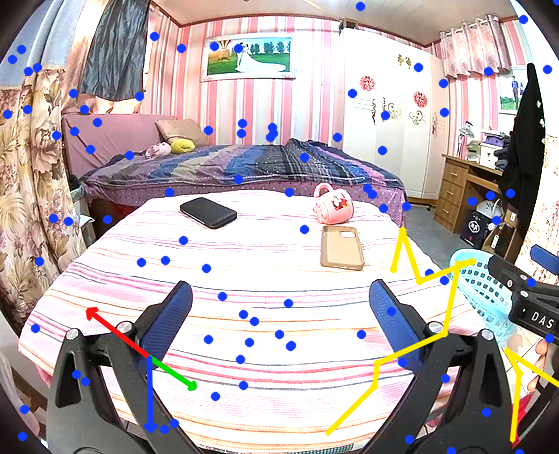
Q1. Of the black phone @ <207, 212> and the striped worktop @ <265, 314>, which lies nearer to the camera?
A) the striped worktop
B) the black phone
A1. A

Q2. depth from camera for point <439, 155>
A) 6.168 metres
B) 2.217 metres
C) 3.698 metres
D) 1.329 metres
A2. B

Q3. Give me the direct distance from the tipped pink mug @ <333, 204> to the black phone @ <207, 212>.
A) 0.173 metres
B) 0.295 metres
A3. B

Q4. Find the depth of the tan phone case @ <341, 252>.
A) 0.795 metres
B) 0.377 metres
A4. B

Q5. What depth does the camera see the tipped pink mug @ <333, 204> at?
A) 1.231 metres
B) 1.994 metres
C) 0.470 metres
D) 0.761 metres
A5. C

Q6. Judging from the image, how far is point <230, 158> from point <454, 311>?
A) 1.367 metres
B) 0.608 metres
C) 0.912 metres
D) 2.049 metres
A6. A

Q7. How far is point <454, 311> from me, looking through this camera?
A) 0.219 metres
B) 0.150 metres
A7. A

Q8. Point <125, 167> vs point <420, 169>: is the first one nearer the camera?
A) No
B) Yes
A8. B

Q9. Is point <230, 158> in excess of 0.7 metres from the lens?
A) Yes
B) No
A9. A

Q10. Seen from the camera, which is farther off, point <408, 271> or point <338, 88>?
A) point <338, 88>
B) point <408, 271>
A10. A

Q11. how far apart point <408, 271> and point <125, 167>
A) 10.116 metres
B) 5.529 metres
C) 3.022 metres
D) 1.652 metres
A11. D

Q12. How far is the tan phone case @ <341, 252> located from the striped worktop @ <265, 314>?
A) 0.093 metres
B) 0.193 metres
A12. B

